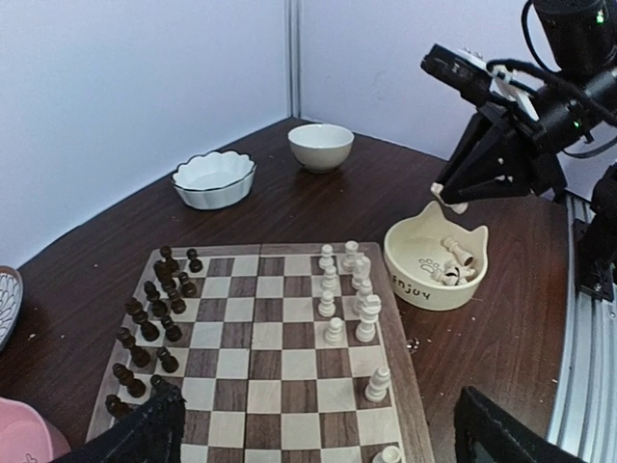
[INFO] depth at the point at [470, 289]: 32.8 cm
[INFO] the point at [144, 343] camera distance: 27.5 cm
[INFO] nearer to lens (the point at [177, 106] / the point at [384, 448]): the point at [384, 448]
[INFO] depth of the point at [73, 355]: 27.8 cm
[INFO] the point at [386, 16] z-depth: 59.1 cm
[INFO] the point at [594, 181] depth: 50.9 cm
